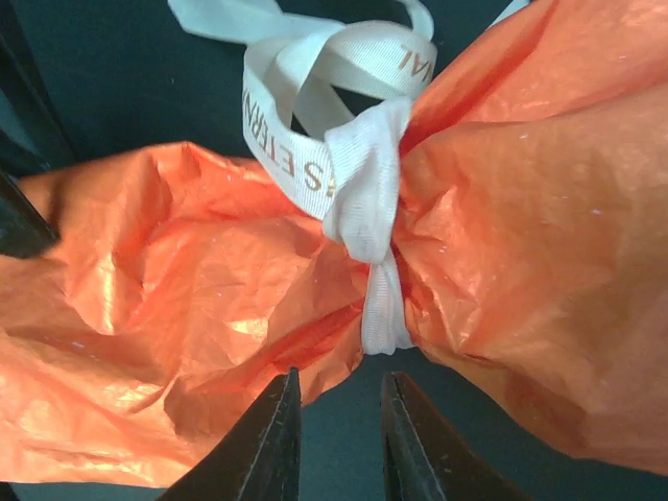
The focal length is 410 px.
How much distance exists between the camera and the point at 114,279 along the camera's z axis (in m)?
0.14

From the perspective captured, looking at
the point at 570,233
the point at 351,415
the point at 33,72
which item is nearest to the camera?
the point at 570,233

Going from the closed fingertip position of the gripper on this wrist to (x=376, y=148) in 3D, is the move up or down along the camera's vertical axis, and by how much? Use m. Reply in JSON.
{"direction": "up", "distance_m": 0.061}

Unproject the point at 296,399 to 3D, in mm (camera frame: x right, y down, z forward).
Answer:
(-7, 32, 88)

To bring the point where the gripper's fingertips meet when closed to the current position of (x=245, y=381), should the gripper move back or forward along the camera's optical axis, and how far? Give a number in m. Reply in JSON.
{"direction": "forward", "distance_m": 0.033}

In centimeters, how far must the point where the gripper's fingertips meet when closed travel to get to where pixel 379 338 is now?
4.4

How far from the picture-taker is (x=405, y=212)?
5.78 inches

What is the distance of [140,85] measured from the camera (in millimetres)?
208

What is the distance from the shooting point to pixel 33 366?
13.2cm

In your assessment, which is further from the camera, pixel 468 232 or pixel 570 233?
pixel 468 232

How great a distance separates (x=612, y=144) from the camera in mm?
97

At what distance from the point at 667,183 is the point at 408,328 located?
0.08 metres

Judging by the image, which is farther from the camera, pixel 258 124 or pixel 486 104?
pixel 486 104

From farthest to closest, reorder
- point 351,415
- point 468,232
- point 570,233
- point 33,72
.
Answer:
point 351,415, point 33,72, point 468,232, point 570,233

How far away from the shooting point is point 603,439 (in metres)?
0.11

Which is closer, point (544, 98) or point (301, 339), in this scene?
point (301, 339)

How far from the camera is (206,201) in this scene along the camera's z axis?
0.16 meters

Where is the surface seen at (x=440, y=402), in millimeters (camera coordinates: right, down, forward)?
(55, 75, 202)

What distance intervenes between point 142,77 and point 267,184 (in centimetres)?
10.6

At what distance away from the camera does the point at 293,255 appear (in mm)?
142

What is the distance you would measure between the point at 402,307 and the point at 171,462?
8.5 cm

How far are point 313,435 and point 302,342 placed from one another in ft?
0.26

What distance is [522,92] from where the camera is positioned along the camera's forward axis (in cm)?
17.7

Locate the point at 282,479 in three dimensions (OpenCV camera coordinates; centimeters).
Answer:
(-0.9, 4.2, 7.5)

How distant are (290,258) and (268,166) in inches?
1.34

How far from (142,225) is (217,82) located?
97 mm

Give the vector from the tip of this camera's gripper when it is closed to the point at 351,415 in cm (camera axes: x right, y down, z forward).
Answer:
(0.8, 4.7, 10.3)
